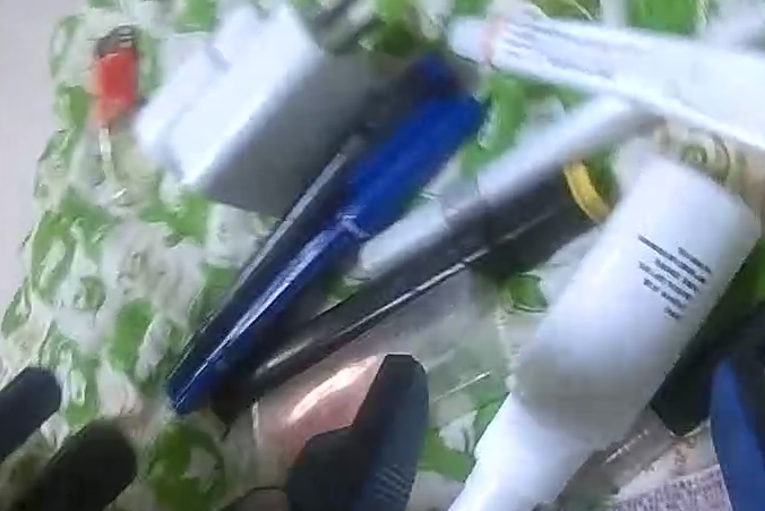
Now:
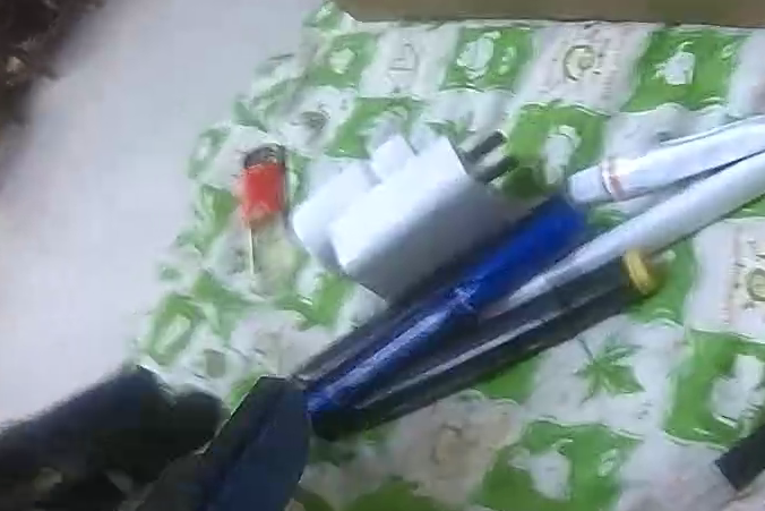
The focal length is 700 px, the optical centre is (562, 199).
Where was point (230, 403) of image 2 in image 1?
[117, 338]
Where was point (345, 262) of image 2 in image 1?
[193, 173]
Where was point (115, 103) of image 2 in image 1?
out of view
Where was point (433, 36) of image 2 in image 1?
out of view
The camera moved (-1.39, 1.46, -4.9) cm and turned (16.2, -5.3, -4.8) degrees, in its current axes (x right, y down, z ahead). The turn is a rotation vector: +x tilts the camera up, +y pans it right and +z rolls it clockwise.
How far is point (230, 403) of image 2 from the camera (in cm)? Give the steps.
Match in image 1: (117, 338)
Lens distortion: too large to triangulate
Estimated depth: about 26.5 cm
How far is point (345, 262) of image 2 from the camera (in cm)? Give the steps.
Match in image 1: (193, 173)
Lens distortion: too large to triangulate
Estimated depth: about 22.9 cm
